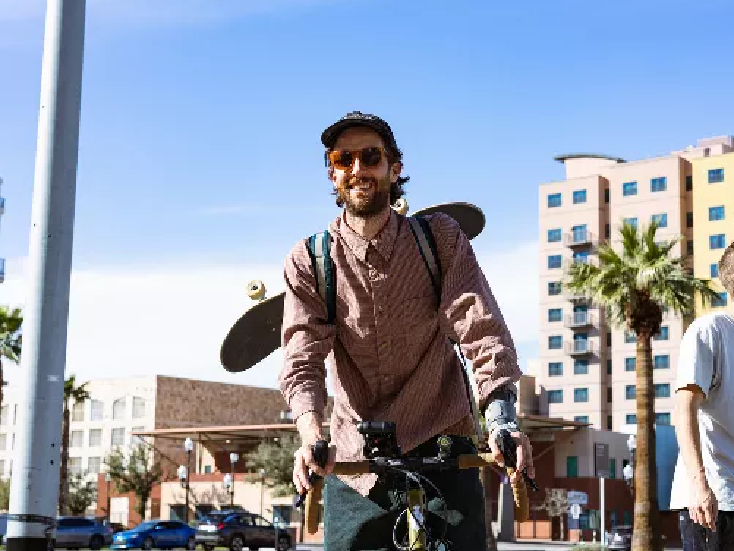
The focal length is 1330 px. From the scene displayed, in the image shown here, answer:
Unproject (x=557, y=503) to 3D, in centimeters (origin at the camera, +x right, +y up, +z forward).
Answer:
(1123, -1343, 7809)

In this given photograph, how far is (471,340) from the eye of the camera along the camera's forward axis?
150 inches

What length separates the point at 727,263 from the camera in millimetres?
5850

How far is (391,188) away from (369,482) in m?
0.96

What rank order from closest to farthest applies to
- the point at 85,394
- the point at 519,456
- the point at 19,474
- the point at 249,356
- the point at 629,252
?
1. the point at 519,456
2. the point at 249,356
3. the point at 19,474
4. the point at 629,252
5. the point at 85,394

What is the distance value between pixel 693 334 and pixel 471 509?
2.10 metres

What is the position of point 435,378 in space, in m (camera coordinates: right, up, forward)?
(0.21, -0.31, 3.98)

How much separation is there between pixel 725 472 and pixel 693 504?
0.74 feet

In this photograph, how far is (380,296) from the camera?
13.1 ft

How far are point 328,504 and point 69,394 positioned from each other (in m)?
70.4

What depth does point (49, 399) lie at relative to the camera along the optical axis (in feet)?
22.5

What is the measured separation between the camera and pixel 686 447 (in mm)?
5404

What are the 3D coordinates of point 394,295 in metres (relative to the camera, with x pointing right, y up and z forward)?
(0.08, -0.06, 4.00)

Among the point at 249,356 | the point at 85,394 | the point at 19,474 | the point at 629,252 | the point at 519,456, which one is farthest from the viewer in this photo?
the point at 85,394

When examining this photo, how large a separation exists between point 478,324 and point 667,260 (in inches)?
1267

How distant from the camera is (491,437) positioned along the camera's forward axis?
353 centimetres

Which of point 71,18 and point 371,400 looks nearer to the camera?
point 371,400

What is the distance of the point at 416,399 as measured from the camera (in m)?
3.97

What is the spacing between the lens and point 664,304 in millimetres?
34277

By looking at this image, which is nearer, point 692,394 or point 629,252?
point 692,394

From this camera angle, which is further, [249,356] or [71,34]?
[71,34]

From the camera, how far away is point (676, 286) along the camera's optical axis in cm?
3415

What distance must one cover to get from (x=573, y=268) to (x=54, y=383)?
2990cm
